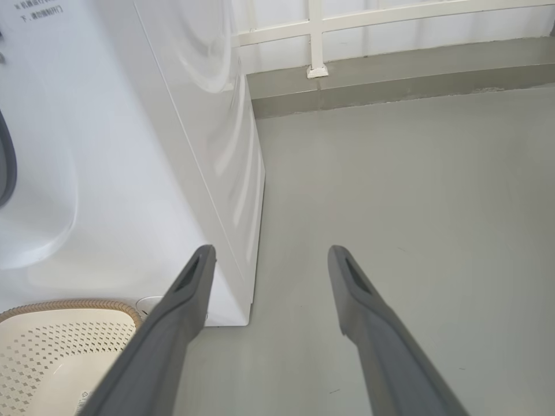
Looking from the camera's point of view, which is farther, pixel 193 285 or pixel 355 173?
pixel 355 173

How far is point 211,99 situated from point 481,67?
93.9cm

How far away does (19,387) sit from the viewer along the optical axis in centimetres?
39.7

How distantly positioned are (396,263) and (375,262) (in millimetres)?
36

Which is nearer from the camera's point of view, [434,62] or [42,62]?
[42,62]

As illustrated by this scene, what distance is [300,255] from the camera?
56.5 cm

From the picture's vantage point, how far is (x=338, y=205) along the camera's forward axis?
0.653 metres

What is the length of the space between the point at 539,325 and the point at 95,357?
71.0 cm

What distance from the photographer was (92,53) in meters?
0.176

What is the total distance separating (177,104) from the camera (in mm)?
257

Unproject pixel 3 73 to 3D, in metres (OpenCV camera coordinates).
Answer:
(-0.203, -0.101, 0.200)

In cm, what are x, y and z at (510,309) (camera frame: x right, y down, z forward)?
(36.0, 15.6, 43.2)

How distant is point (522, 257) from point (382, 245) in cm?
23.0

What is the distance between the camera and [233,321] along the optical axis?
432mm

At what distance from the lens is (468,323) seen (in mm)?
425

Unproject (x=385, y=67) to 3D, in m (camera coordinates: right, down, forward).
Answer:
(0.365, -0.472, 1.010)

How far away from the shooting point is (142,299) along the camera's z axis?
38.7 centimetres

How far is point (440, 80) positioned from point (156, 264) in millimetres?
1001

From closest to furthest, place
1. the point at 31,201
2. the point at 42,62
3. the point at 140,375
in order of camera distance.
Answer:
1. the point at 140,375
2. the point at 42,62
3. the point at 31,201

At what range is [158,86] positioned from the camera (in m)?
0.227

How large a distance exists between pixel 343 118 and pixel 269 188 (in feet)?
1.287

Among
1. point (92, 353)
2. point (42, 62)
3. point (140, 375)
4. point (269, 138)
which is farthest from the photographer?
point (269, 138)

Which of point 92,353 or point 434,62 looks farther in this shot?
point 434,62
